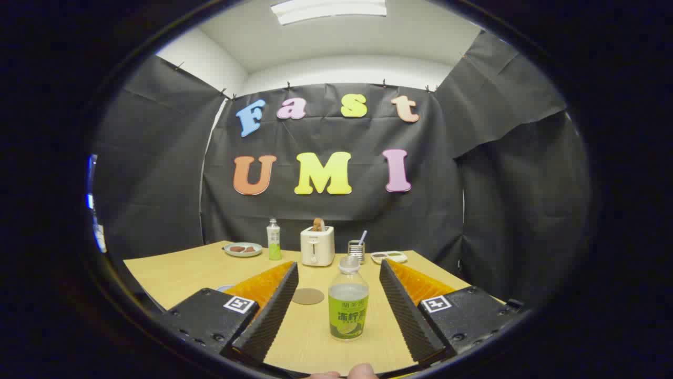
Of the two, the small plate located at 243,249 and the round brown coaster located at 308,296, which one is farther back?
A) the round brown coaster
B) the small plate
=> B
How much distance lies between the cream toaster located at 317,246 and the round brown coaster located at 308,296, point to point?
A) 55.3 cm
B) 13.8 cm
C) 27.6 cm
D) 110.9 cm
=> C
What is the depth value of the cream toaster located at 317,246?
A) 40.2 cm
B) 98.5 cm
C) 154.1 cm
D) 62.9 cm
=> D
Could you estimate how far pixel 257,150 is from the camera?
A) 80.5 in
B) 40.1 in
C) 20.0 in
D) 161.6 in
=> B
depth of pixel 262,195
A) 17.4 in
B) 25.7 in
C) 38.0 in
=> C
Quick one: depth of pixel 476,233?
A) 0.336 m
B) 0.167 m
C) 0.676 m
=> C
